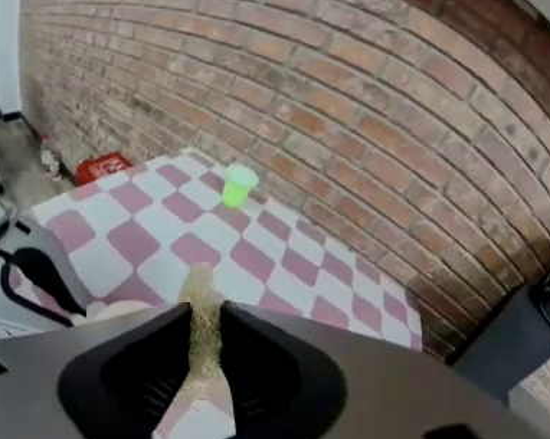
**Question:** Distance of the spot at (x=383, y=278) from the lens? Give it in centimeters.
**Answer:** I'd estimate 59.0 centimeters.

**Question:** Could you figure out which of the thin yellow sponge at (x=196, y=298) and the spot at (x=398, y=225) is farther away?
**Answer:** The spot at (x=398, y=225).

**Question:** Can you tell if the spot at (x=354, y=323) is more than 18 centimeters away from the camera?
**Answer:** Yep.

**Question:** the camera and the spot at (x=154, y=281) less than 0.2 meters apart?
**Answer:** Nope.

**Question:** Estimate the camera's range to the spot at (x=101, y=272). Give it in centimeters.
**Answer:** Close to 25.2 centimeters.

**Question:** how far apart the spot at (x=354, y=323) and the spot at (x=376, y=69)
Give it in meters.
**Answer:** Estimated: 0.503 meters.

